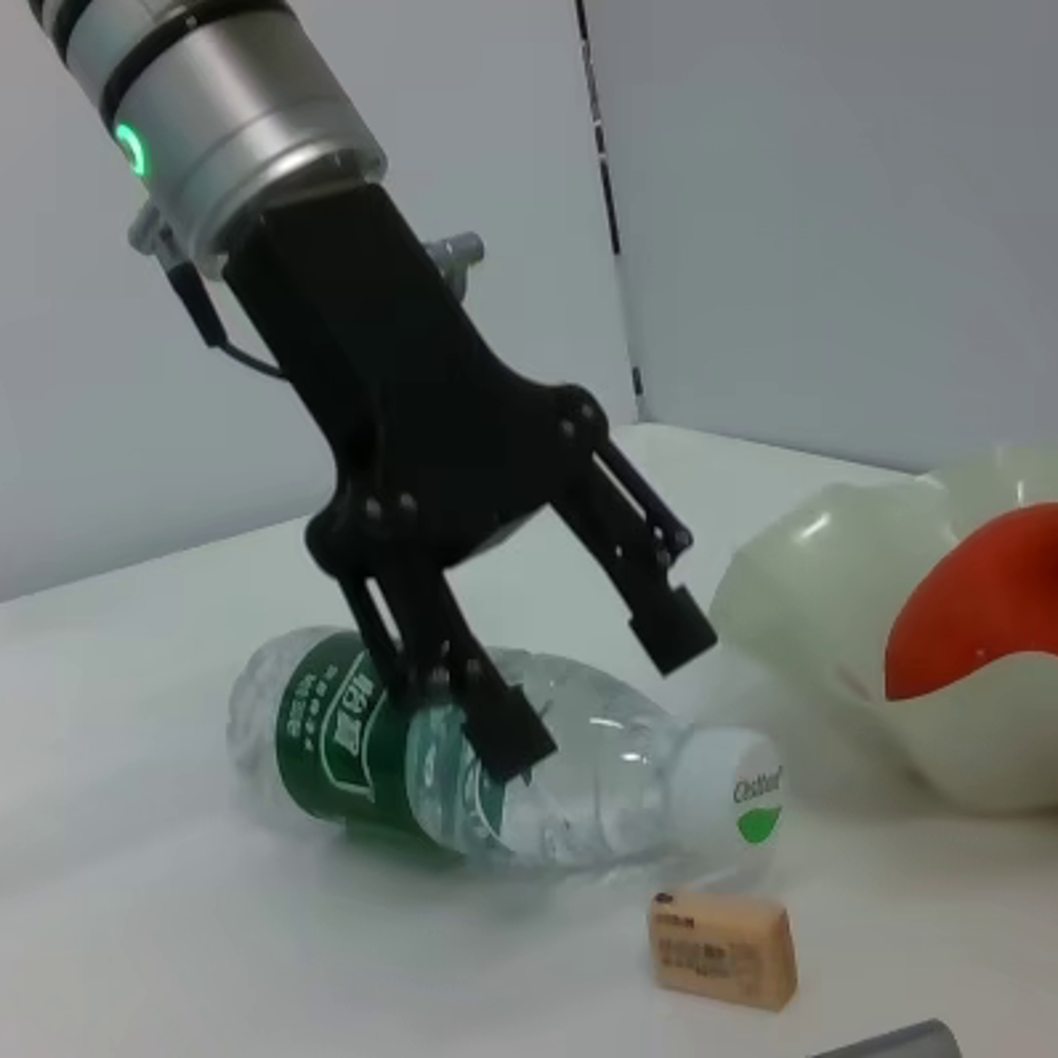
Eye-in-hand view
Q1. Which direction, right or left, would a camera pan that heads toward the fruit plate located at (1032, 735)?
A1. right

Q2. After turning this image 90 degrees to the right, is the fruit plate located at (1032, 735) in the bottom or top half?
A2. bottom

